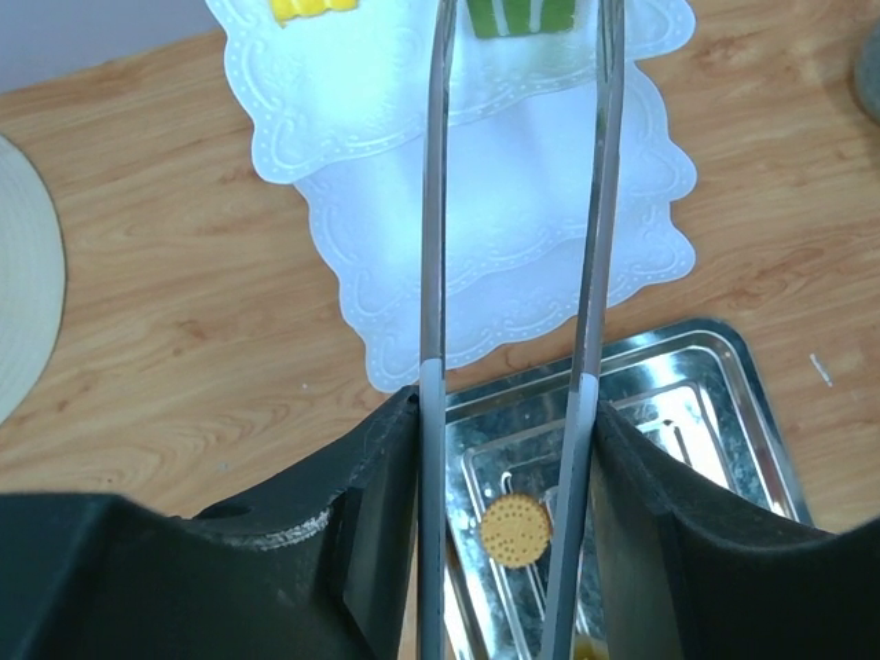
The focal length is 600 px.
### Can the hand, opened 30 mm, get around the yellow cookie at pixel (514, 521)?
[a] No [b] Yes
a

